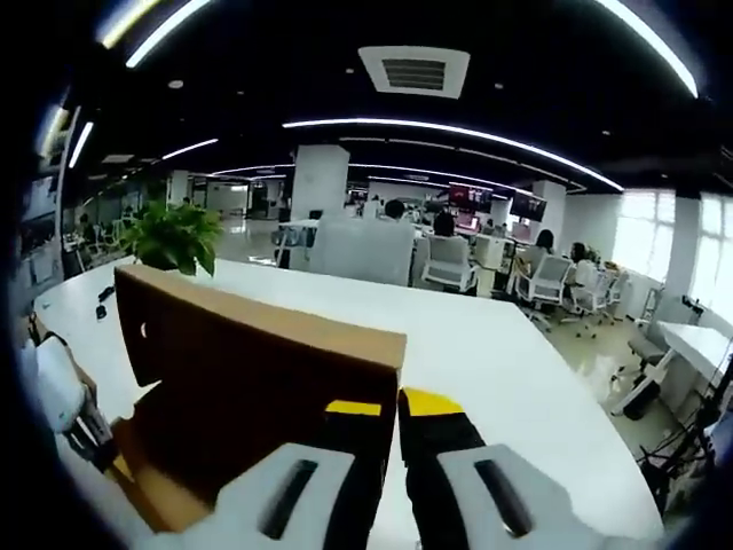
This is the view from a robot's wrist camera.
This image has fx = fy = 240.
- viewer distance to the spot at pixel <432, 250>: 7.8 ft
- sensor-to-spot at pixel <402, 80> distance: 6.2 ft
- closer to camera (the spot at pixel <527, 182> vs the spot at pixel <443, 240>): the spot at pixel <443, 240>
